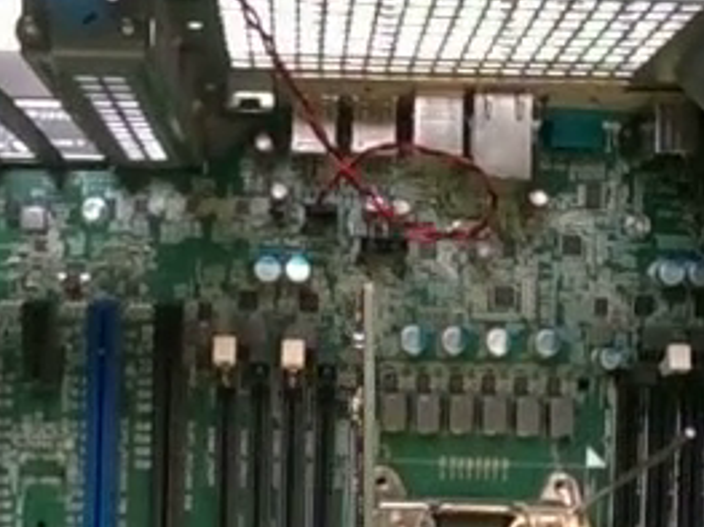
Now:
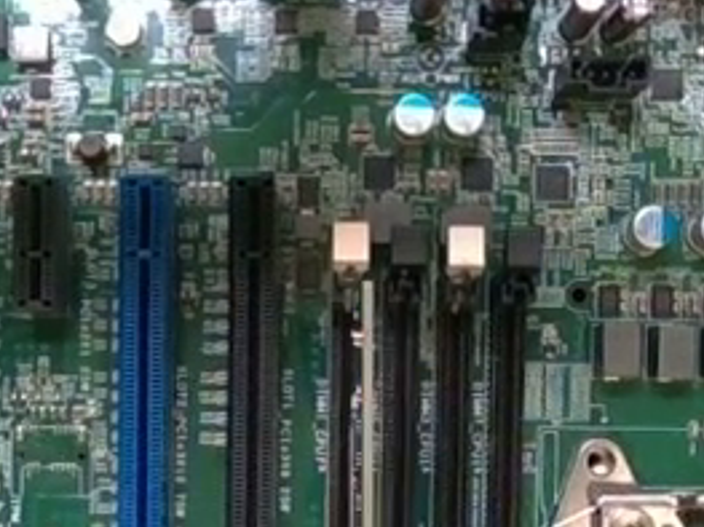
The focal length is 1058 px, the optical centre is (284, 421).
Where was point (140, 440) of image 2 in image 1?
[98, 464]
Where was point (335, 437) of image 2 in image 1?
[219, 464]
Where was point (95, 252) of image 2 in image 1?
[71, 347]
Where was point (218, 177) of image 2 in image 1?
[149, 301]
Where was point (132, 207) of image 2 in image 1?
[95, 324]
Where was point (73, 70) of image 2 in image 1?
[60, 234]
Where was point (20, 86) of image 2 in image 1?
[27, 243]
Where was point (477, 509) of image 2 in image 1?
[307, 510]
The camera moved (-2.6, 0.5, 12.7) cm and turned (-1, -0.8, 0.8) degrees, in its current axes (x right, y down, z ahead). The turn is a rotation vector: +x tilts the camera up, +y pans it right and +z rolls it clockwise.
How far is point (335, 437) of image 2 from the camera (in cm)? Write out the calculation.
In image 1: (219, 464)
Lens distortion: small
With the camera's turn undone = (219, 464) rotated by (1, 0.8, -0.8) degrees = (234, 446)
Shift in x = 234 - 335 = -101 px
Pixels from centre = 234 - 284 = -50 px
Depth = (focal length * move right - pixels from centre * move ahead) / shift = (1058 * (-2.6) - (-50) * 12.7) / (-101) = (-2750.8 - (-635)) / (-101) = -2115.8 / (-101) = 20.9 cm
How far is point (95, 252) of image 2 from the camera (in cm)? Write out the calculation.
In image 1: (71, 347)
Lens distortion: small
With the camera's turn undone = (71, 347) rotated by (1, 0.8, -0.8) degrees = (85, 332)
Shift in y = 332 - 252 = 80 px
Pixels from centre = 332 - 421 = -89 px
Depth = (focal length * move down - pixels from centre * move ahead) / shift = (1058 * 0.5 - (-89) * 12.7) / 80 = (529 - (-1130.3)) / 80 = 1659.3 / 80 = 20.7 cm
